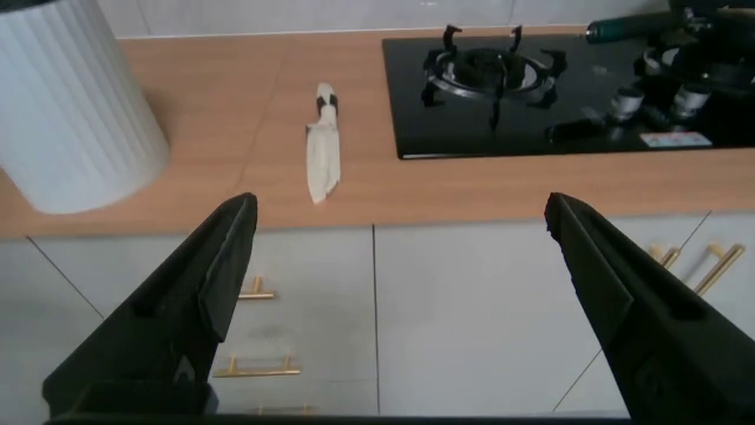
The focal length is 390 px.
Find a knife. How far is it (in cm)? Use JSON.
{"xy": [321, 142], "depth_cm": 49.3}
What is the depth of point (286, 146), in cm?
50.6
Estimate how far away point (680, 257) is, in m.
0.494
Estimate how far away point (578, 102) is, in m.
0.577
